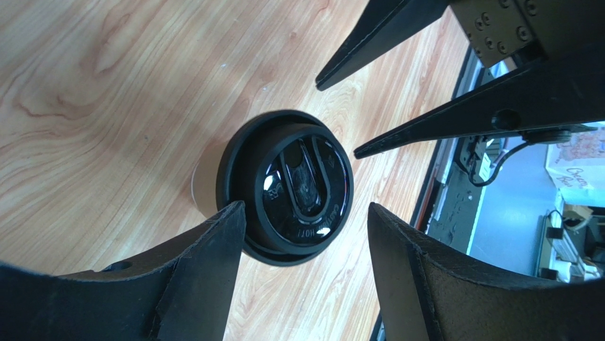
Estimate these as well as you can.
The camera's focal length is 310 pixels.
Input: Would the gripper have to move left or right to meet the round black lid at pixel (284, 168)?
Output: Left
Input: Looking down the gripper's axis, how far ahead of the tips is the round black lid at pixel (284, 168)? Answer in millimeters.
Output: 22 mm
